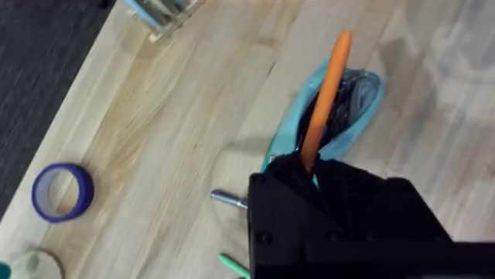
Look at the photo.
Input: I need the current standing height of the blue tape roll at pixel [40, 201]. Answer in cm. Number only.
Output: 2.3
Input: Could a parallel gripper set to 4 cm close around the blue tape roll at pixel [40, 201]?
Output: No.
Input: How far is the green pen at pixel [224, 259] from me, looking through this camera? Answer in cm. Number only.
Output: 43.4
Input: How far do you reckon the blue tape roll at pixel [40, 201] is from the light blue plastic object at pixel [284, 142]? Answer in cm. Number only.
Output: 42.4
